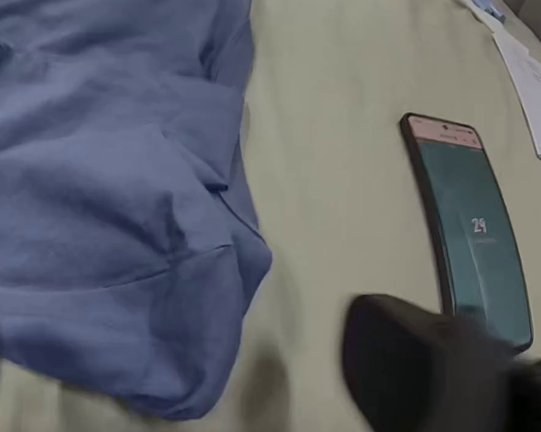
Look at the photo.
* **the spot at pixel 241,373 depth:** 0.143 m
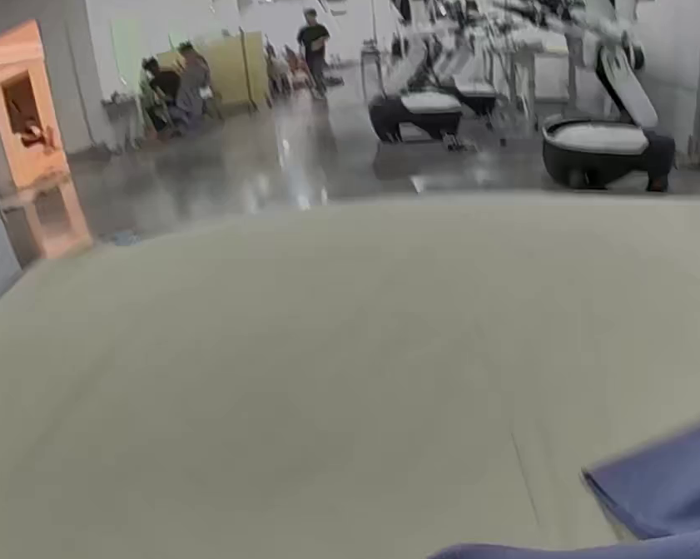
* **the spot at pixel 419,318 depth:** 0.502 m
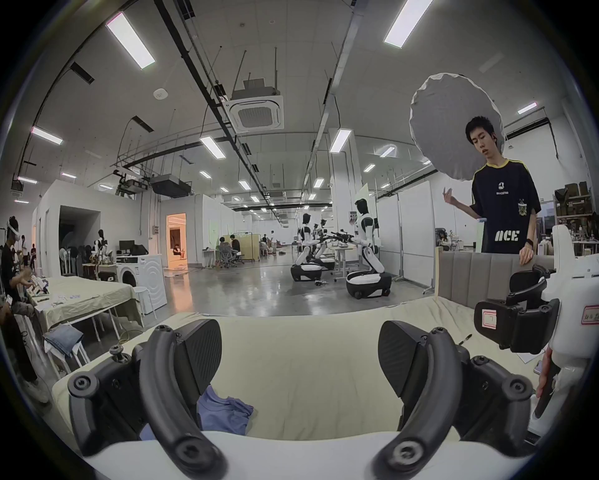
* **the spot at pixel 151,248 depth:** 5.643 m
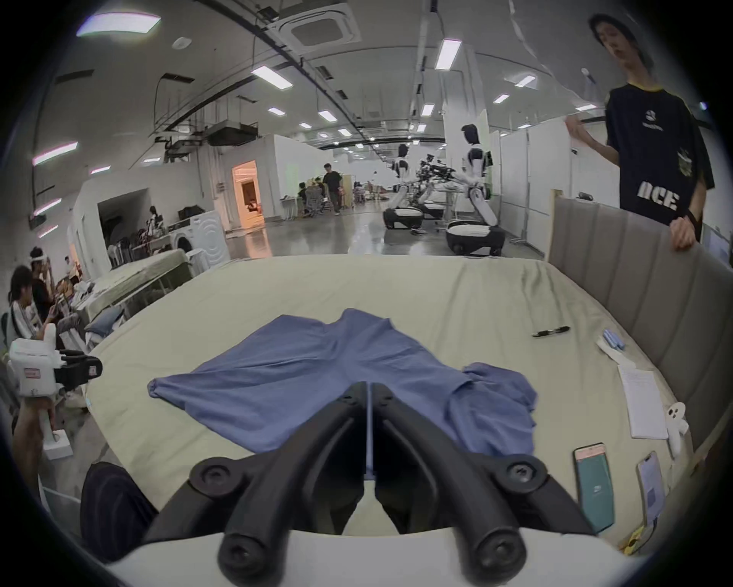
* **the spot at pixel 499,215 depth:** 3.496 m
